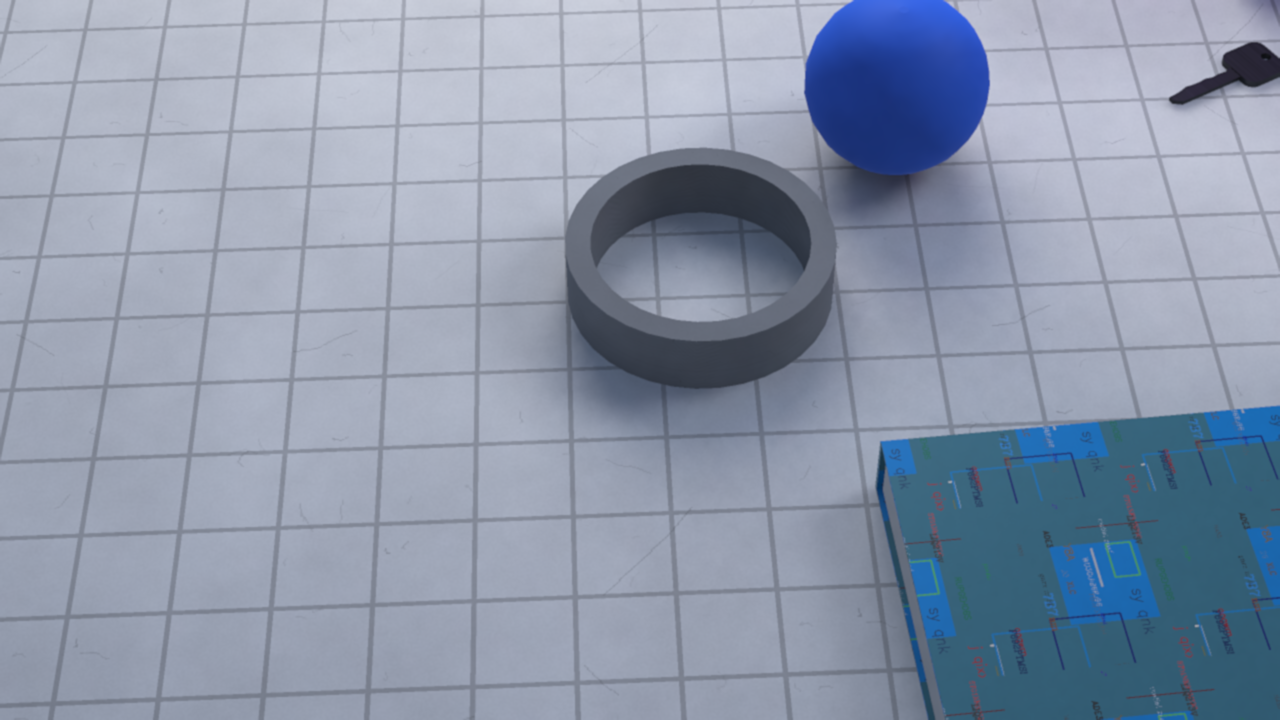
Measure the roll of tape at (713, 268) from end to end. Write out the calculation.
Actual span ≈ 9.1 cm
Endpoints: (566, 268), (834, 268)
Apparent span = 834 - 566 = 268 px
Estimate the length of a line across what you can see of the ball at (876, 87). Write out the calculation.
Actual span ≈ 6.5 cm
Endpoints: (804, 87), (989, 87)
Apparent span = 989 - 804 = 185 px
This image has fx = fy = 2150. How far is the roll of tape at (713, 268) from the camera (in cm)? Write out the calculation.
Depth = focal length · actual span / apparent span = 2150 · 9.1 / 268 = 73.0 cm
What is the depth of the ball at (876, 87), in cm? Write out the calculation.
Depth = focal length · actual span / apparent span = 2150 · 6.5 / 185 = 75.5 cm
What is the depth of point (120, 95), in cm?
82.9
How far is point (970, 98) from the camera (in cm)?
75.7
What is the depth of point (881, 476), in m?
0.692
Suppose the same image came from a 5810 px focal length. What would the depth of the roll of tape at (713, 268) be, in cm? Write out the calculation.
Depth = focal length · actual span / apparent span = 5810 · 9.1 / 268 = 197.3 cm
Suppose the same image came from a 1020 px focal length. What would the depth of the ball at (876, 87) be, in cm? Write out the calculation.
Depth = focal length · actual span / apparent span = 1020 · 6.5 / 185 = 35.8 cm
